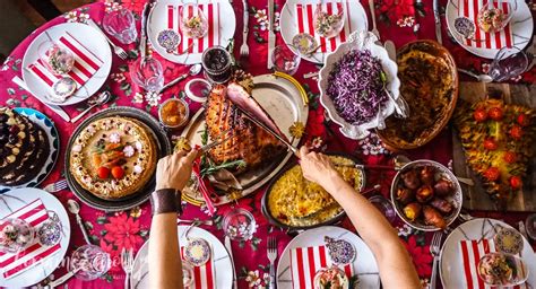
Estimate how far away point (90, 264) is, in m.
2.539
